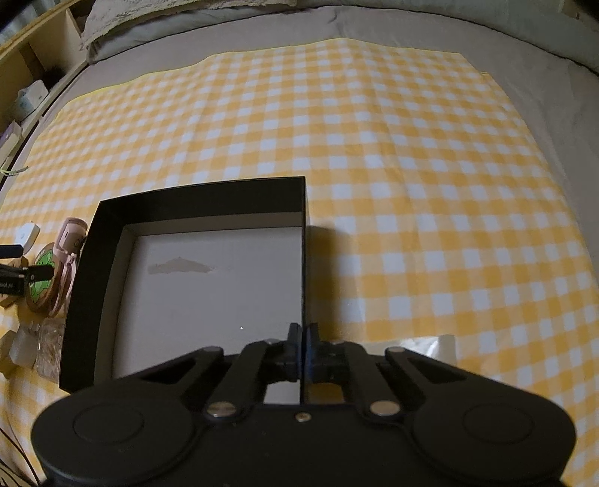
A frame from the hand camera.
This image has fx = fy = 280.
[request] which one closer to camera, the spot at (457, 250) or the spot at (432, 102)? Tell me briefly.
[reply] I'd say the spot at (457, 250).
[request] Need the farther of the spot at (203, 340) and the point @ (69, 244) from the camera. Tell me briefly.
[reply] Farther: the point @ (69, 244)
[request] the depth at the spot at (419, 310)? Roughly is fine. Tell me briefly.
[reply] About 20 cm.
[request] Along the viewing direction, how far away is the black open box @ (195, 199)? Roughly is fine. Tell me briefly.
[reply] Its depth is about 19 cm.
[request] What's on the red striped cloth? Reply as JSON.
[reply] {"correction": "The cloth is yellow and white checked, not red striped.", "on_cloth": ["open box", "assorted small items"]}
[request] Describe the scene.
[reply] A yellow and white checked cloth is spread over a grey surface that looks like a bed. An open black box with a pale interior sits on it, with a cluster of small items to its left. Part of a black gripper is visible at the bottom.
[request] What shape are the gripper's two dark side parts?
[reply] Rounded, like flattened discs
